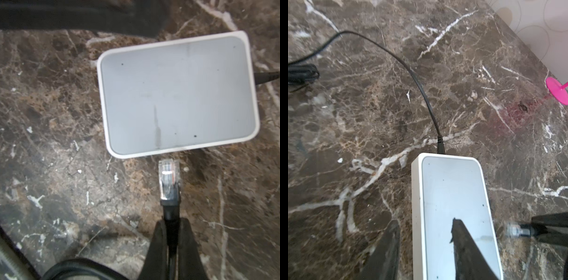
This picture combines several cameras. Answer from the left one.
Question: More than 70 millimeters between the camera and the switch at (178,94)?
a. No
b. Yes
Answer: b. Yes

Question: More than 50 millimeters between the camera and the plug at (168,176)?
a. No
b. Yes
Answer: b. Yes

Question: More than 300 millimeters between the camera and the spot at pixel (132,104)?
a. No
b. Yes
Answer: a. No

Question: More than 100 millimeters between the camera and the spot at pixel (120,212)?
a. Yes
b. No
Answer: a. Yes

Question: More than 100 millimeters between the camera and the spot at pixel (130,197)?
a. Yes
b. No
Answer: a. Yes

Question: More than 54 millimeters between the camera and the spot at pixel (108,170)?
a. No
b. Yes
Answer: b. Yes

